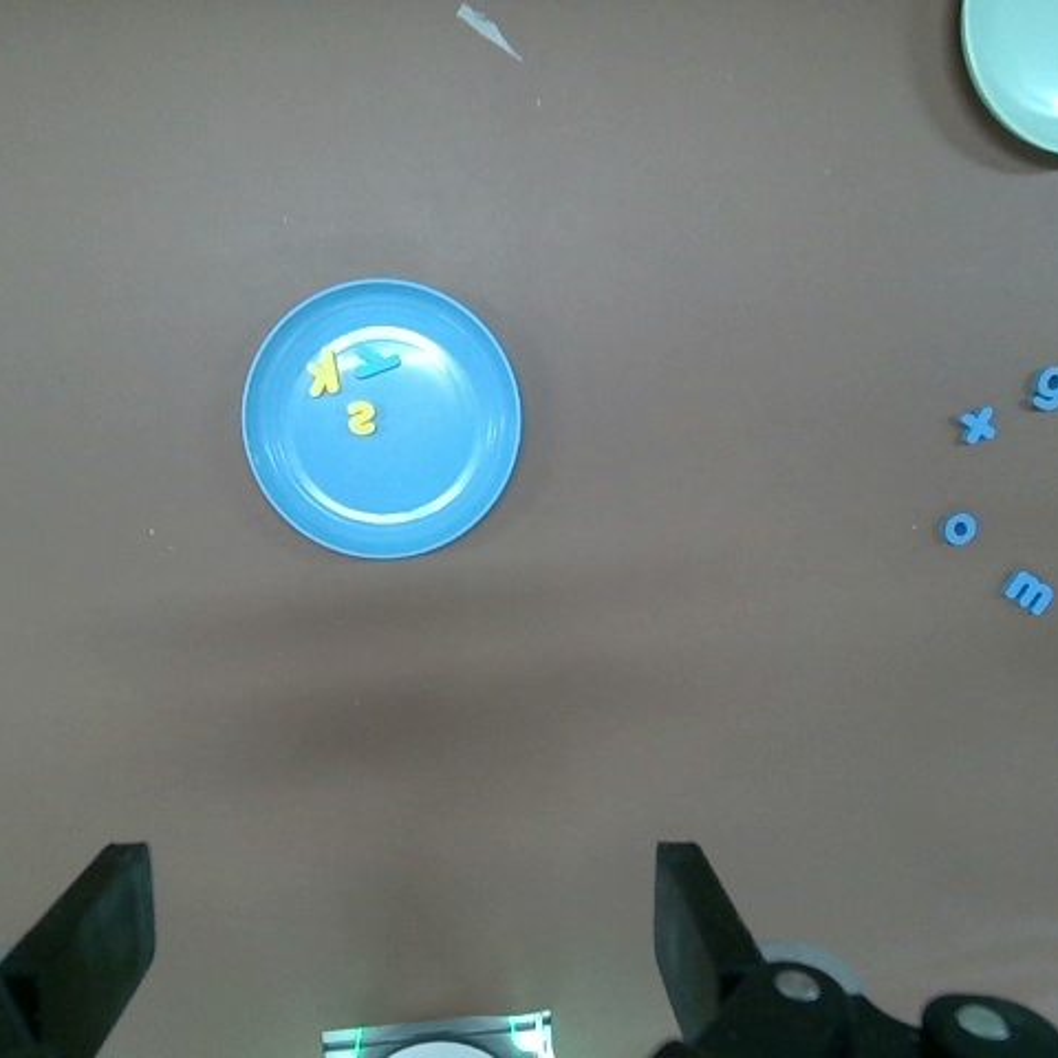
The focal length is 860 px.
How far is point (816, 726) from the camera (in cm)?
69.5
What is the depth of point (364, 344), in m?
0.62
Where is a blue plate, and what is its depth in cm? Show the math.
Pixel: (382, 408)
Edges: (283, 320), (480, 516)
Span in the image = √((480 - 283)² + (516 - 320)²) = 278 px
True span ≈ 19.8 cm
Distance = focal length × true span / span in the image = 860 × 19.8 / 278 = 61.3 cm
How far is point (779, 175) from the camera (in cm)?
61.5
